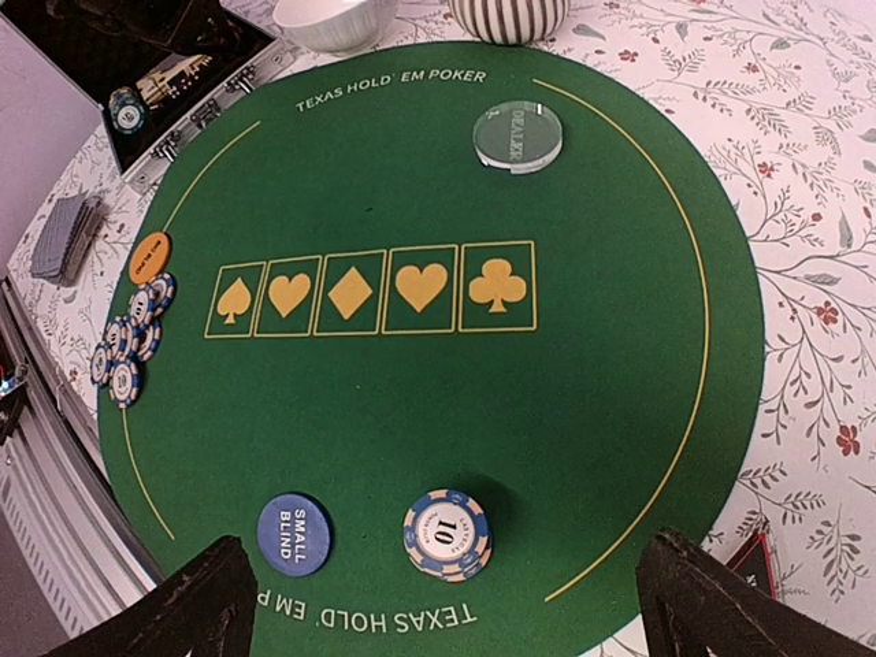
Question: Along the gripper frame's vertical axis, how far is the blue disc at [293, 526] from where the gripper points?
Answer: down 0.115 m

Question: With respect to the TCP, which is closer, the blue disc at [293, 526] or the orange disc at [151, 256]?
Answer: the blue disc

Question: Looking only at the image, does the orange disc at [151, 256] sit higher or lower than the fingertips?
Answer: higher

